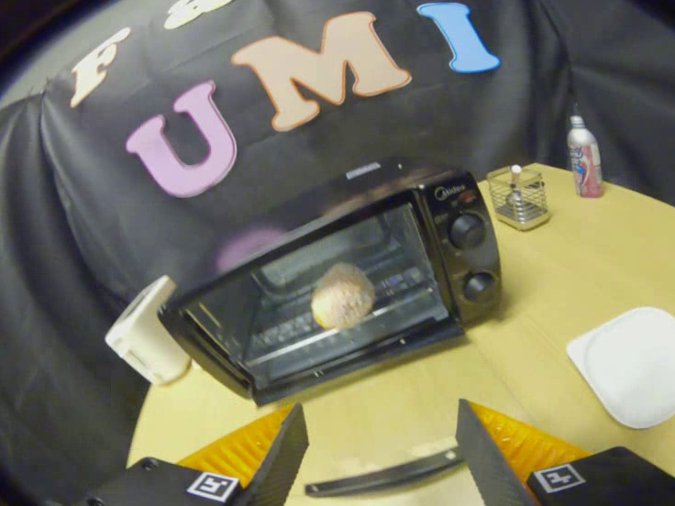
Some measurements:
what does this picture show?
A gripper facing a black toaster oven with a round, bread-like item inside, on a light wooden table.
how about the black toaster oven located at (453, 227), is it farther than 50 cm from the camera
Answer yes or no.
No
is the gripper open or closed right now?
It's open.
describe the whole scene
A black toaster oven sits on a light wood table with a round, brownish item inside, and a gripper with orange and black fingers is in front of it. Around it are a white object on the left, a small wire basket and a pink and white bottle at the back right, and a white dish on the right. Behind the table is a black cloth with large colorful letters on it.
